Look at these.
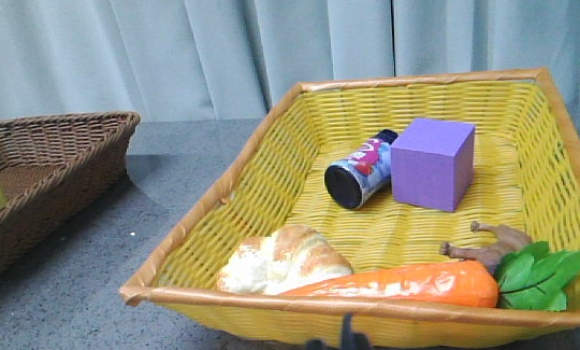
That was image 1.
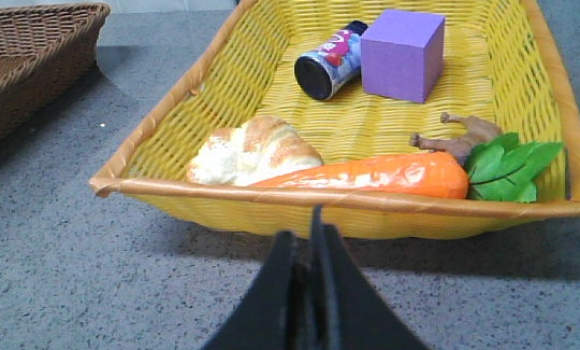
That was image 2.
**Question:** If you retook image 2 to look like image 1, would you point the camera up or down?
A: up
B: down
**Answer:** A

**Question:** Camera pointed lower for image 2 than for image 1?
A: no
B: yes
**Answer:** B

